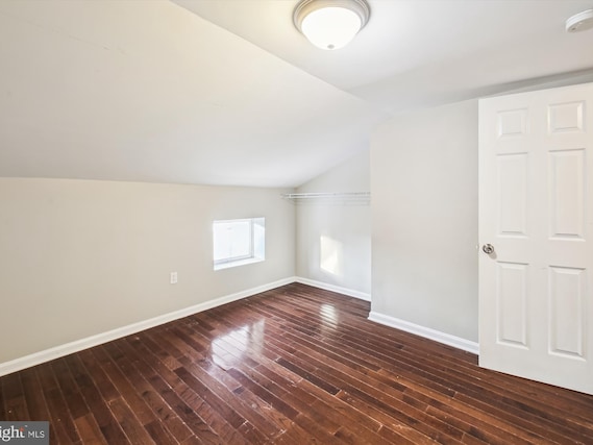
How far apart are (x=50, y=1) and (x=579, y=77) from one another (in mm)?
3014

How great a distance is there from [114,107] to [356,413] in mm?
2412

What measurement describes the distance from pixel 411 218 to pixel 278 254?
2.22 m

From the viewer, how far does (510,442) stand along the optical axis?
148 cm

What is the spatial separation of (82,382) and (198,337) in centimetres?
89

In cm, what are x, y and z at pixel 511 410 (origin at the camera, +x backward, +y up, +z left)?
(-171, -116, -133)

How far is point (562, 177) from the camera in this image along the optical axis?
1.84 m

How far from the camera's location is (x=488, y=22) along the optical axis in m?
1.33

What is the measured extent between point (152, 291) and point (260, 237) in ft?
5.19

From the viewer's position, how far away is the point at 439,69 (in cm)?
183

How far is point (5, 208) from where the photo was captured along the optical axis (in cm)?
230

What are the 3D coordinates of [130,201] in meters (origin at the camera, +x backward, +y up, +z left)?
(-2.90, 0.20, 1.61)

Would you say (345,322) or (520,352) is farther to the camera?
(345,322)

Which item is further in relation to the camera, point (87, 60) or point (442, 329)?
point (442, 329)

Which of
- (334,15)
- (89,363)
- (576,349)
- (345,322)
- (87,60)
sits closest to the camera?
(334,15)

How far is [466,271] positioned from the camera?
7.88 feet

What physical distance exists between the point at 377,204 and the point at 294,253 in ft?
6.46

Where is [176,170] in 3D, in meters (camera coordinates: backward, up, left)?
(-2.85, 0.51, 1.16)

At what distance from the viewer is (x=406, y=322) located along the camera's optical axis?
9.19 feet

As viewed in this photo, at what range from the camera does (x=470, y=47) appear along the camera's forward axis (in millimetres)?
1553

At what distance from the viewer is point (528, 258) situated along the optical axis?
1.96 metres

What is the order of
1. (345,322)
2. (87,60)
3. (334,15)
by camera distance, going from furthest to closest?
(345,322), (87,60), (334,15)

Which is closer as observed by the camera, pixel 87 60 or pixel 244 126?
pixel 87 60
